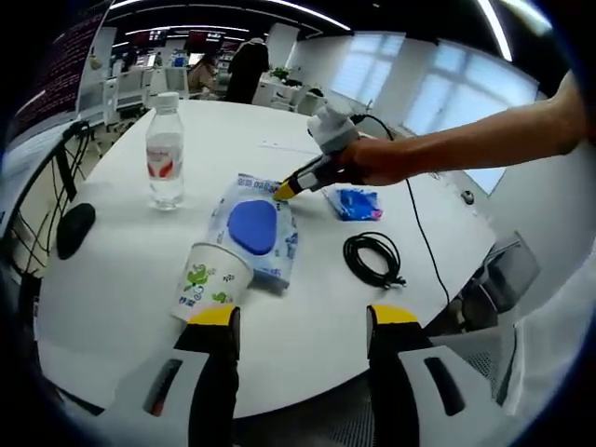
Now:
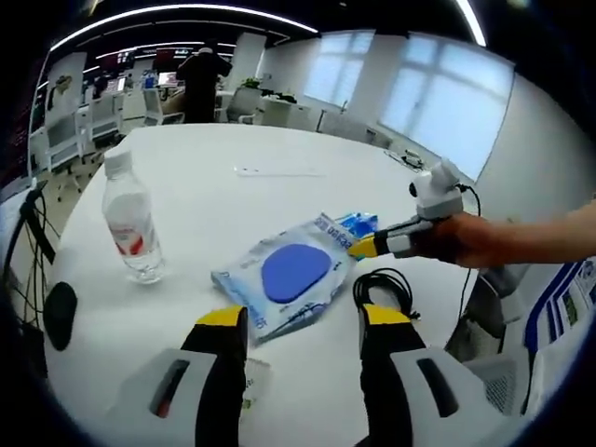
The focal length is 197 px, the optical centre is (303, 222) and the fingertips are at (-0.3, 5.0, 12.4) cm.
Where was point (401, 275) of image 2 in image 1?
[390, 240]
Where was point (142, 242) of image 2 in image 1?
[172, 167]
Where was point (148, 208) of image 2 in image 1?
[182, 143]
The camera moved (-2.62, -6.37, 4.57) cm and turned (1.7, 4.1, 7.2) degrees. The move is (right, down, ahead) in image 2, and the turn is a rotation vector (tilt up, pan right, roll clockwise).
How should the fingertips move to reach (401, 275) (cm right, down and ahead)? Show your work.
Match in image 1: (390, 240)
Lens distortion: too large to triangulate
Estimated depth ~ 31.1 cm
Right of the camera ~ 17.4 cm
Down from the camera ~ 9.4 cm
From the fingertips = (right, down, depth) - fingertips = (17.4, 9.4, 31.1) - (-0.3, 5.0, 12.4) = (17.7, 4.4, 18.7) cm
Between the fingers? no
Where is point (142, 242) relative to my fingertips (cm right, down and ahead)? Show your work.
Match in image 1: (172, 167)
Lens distortion: too large to triangulate
Estimated depth ~ 15.4 cm
Right of the camera ~ -16.8 cm
Down from the camera ~ 2.1 cm
From the fingertips = (right, down, depth) - fingertips = (-16.8, 2.1, 15.4) - (-0.3, 5.0, 12.4) = (-16.5, -2.9, 3.0) cm
Between the fingers? no
